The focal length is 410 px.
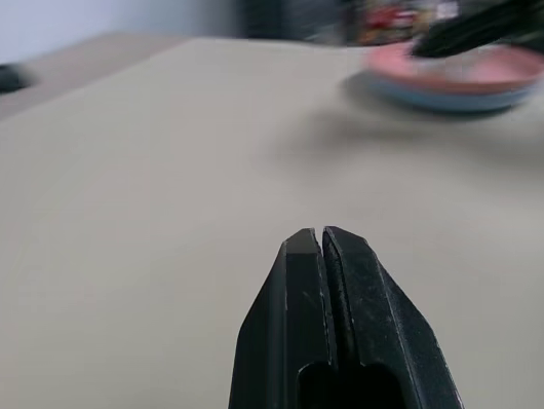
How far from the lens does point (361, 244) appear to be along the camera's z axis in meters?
0.080

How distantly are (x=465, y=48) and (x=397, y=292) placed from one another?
274mm

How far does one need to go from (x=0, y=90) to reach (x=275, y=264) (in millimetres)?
591

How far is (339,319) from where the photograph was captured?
6.5cm

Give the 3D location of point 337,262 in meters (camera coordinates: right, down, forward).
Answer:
(0.012, 0.011, 0.076)

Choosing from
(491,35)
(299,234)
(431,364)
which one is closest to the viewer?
(431,364)

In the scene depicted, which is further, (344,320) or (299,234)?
(299,234)

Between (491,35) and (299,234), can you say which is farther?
(491,35)

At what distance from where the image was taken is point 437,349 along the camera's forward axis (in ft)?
0.204

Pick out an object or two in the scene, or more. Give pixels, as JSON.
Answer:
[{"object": "blue plate", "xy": [444, 96]}, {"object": "pink plate", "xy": [508, 65]}]

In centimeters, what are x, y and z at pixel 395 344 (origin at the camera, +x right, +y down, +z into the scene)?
(1.8, 2.1, 6.0)

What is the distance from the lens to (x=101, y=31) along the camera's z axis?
0.774m

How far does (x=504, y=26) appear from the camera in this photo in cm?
26.6

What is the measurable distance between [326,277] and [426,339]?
2.0 cm

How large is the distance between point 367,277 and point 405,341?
1.3 cm

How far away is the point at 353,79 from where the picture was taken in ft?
1.493

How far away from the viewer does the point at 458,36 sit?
280 mm

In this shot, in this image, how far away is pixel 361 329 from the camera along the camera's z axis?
0.061 meters
